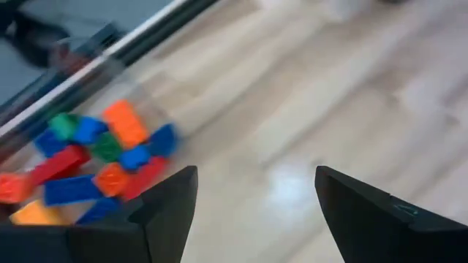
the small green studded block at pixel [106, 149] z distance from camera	304 mm
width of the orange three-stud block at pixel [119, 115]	39 mm
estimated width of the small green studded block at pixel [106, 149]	38 mm
